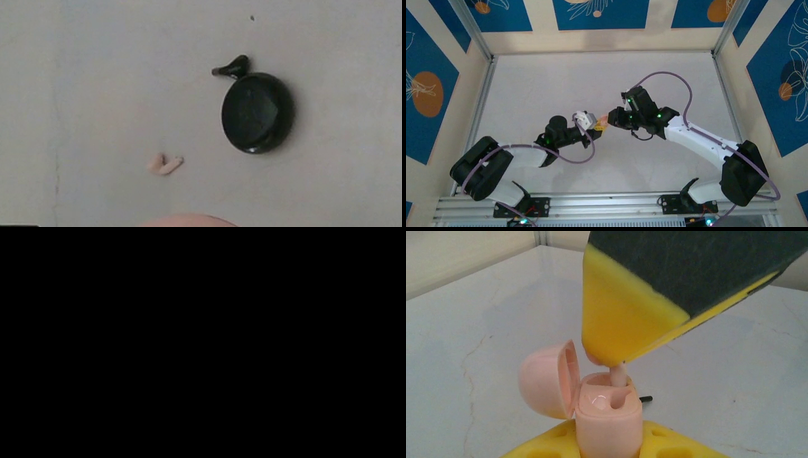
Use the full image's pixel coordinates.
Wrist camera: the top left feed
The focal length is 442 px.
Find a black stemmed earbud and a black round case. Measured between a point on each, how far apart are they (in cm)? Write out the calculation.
Black stemmed earbud: pixel (233, 69), depth ≈ 28.4 cm
Black round case: pixel (258, 112), depth ≈ 25.9 cm
Gap in the image plane ≈ 3.5 cm
Depth gap = 28.4 − 25.9 = 2.5 cm
Distance = √(gap in the image plane² + depth gap²) = √(3.5² + 2.5²) = 4.3 cm
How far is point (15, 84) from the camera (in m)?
0.514
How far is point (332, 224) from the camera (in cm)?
24.8
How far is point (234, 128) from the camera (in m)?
0.270
